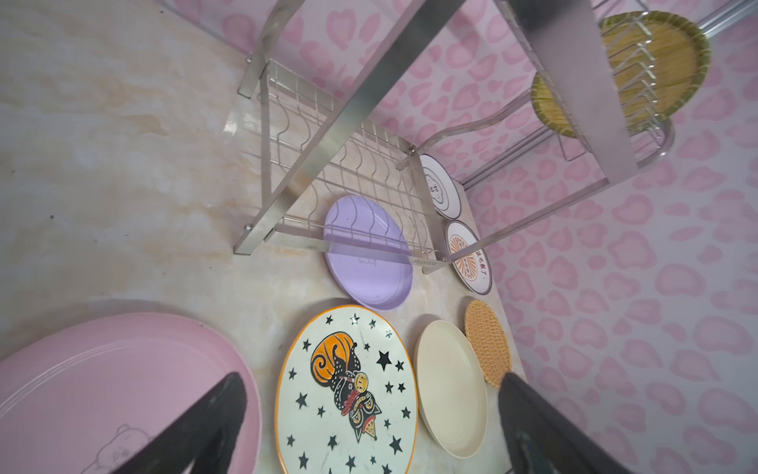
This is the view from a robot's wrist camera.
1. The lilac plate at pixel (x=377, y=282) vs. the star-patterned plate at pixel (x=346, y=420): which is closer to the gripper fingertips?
The star-patterned plate
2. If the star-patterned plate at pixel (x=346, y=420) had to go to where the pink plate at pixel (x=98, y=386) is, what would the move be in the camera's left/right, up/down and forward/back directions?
19.0 cm left, 9.8 cm up, 11.1 cm back
